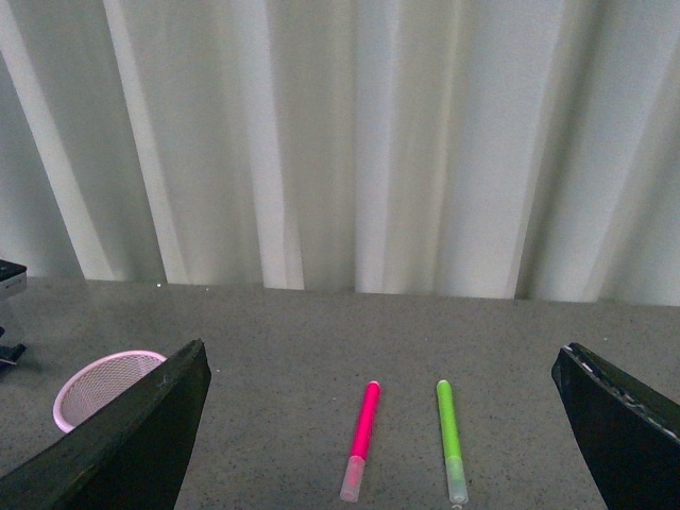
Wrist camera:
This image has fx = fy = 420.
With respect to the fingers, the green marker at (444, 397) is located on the right.
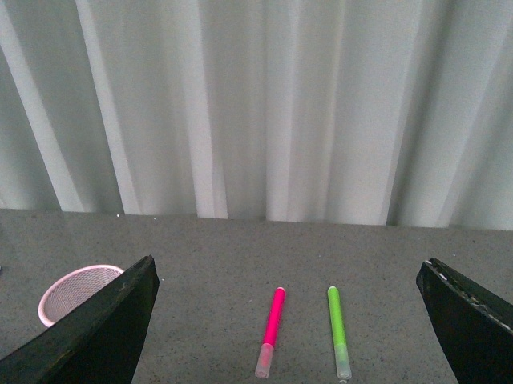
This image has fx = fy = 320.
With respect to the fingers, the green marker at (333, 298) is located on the right.
